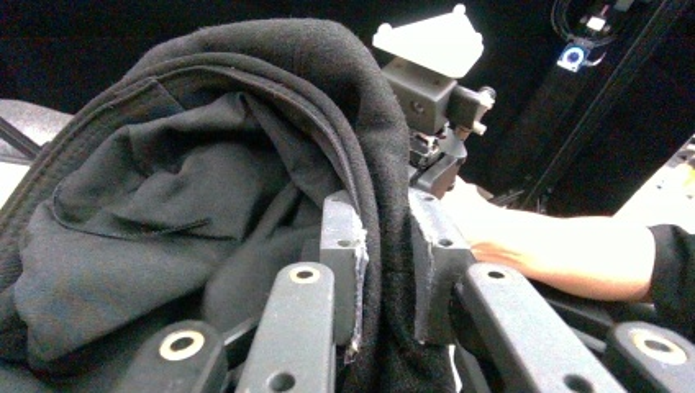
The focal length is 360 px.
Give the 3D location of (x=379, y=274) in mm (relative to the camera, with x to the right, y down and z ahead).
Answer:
(9, 20, 90)

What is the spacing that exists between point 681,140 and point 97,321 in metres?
1.503

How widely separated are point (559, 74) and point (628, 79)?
19.7cm

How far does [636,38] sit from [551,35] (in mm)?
242

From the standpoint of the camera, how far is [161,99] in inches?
5.16

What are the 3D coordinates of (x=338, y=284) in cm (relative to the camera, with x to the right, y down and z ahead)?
(-0.2, 1.9, 7.7)

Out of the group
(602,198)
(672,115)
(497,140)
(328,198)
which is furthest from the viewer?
(497,140)

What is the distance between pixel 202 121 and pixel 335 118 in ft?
0.170

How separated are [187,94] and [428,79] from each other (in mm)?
131

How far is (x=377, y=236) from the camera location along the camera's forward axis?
0.303ft

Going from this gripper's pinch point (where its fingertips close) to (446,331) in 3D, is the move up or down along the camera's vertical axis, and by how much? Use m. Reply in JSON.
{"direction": "down", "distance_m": 0.025}

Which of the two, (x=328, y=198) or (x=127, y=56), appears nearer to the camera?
(x=328, y=198)

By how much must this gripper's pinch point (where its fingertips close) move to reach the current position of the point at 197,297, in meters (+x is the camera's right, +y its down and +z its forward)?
(-0.063, 0.029, 0.013)

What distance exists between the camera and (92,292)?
0.105m

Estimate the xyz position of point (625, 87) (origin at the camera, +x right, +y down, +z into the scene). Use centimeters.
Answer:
(91.9, -35.6, 115.6)

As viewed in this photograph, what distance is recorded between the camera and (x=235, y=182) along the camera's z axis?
0.131 metres

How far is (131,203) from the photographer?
0.400 feet

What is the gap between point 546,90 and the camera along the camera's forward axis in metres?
1.283

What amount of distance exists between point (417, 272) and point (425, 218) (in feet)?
0.046

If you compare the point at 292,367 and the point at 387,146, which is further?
the point at 387,146

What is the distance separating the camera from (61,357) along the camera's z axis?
110 mm

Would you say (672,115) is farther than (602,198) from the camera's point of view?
No

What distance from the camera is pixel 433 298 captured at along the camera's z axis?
0.080 meters

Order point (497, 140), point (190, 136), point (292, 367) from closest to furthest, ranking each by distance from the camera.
1. point (292, 367)
2. point (190, 136)
3. point (497, 140)

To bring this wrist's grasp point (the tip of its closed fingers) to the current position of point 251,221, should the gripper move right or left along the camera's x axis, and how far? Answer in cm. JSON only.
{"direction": "left", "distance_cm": 4.6}

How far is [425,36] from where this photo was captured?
0.639 feet

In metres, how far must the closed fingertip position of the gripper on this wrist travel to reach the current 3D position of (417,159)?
0.104
